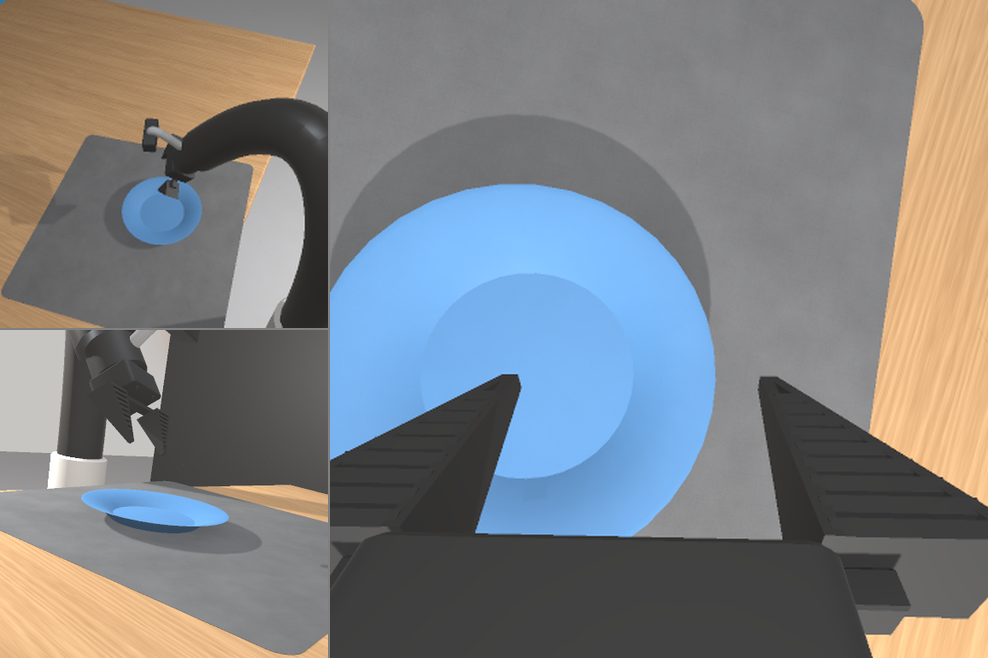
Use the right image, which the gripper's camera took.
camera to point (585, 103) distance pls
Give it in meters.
about 0.189 m
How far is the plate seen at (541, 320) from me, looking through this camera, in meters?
about 0.177 m
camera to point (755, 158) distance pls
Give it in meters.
about 0.201 m
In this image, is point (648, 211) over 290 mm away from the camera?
no
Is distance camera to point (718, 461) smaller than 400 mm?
yes
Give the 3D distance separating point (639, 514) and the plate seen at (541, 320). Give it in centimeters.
about 9.1 cm
